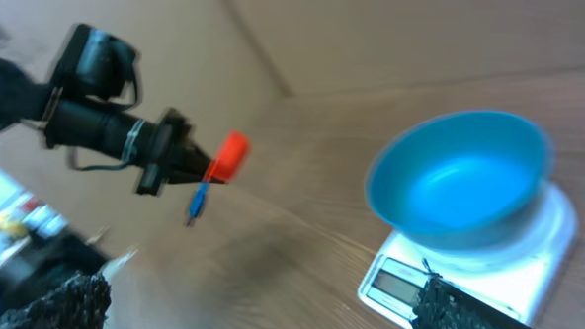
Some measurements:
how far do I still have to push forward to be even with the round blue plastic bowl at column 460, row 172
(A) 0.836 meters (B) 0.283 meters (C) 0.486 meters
B
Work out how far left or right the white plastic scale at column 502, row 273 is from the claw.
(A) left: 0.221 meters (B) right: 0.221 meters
B
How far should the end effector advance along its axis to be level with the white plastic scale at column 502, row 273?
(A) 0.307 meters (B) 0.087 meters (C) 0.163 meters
C
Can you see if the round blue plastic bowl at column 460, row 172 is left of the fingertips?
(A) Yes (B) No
B
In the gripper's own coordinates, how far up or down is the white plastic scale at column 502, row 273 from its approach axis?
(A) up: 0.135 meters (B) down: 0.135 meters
B
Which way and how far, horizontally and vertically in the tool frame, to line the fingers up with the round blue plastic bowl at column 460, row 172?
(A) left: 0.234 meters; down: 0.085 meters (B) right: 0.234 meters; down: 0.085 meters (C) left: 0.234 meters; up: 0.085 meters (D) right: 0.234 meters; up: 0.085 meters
B
